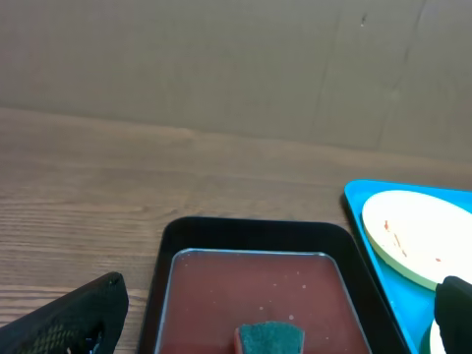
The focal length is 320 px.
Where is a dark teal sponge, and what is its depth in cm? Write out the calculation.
Position in the image: (271, 337)
Edge pixels: (235, 337), (304, 337)
Size in the image = 304 - 235 = 69 px
True size: about 5.1 cm
Distance from the camera = focal length * true size / size in the image = 320 * 5.1 / 69 = 23.7 cm
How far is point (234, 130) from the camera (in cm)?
60.0
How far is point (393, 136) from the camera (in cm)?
64.8
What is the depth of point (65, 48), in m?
0.499
